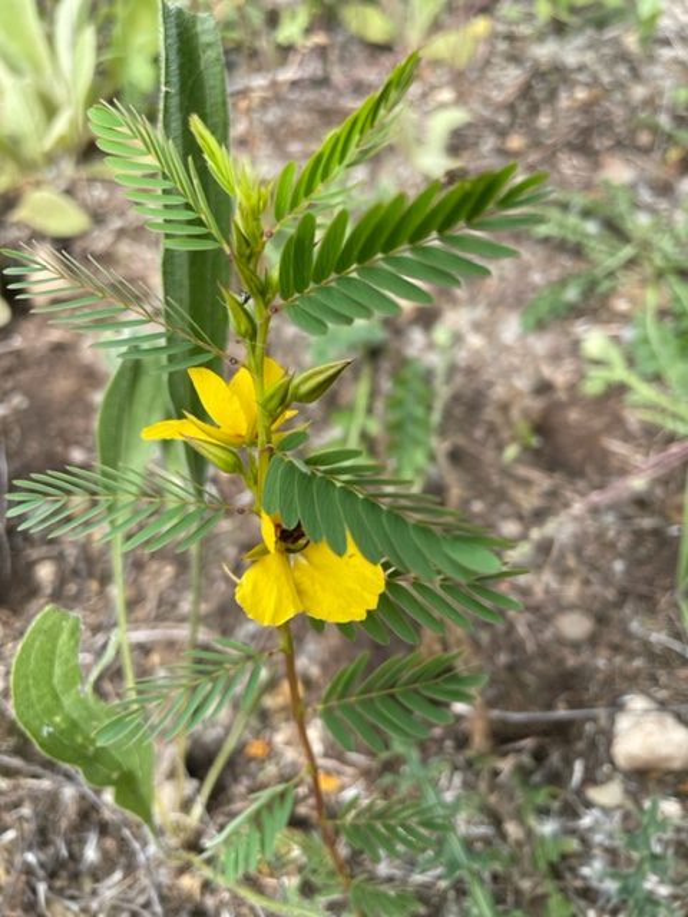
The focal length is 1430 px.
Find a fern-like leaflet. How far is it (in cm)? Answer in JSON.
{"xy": [396, 251], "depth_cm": 22.4}
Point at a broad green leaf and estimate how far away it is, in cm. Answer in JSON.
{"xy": [75, 714], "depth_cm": 33.7}
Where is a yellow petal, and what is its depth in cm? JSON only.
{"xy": [337, 583], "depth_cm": 25.1}
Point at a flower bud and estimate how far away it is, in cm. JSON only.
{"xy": [316, 381], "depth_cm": 24.6}
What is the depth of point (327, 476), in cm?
23.8
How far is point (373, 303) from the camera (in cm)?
22.7
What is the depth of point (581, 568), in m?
0.497
